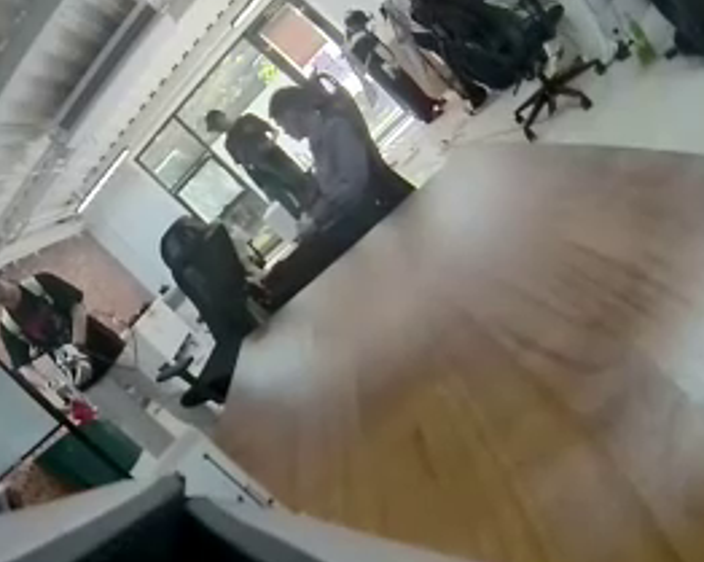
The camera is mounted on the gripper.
Find the depth of the spot at x=452, y=337. (in cm) Tell me briefly.
Answer:
40 cm, roughly.
Does the camera see the spot at x=245, y=22 at a greater distance than the spot at x=501, y=55?
Answer:
Yes.
Which one's nearer, the spot at x=159, y=321 or the spot at x=329, y=463? Tell me briefly.
Answer:
The spot at x=329, y=463 is in front.
In three-dimensional space, how far apart are the spot at x=221, y=272 and the spot at x=245, y=22 (cm)? Tell me briefly.
Answer:
approx 404 cm
Distance, the spot at x=452, y=337 to the spot at x=334, y=471 (cm)? Tell me briefly.
Answer:
Looks like 16 cm.
how far is the spot at x=329, y=463 from the spot at x=159, y=321 in real life
(in cm) Tell me briefly.
Answer:
Looks like 472 cm.
Can you tell me whether the spot at x=221, y=272 or the spot at x=334, y=471 is closer to the camera? Tell me briefly.
Answer:
The spot at x=334, y=471 is in front.
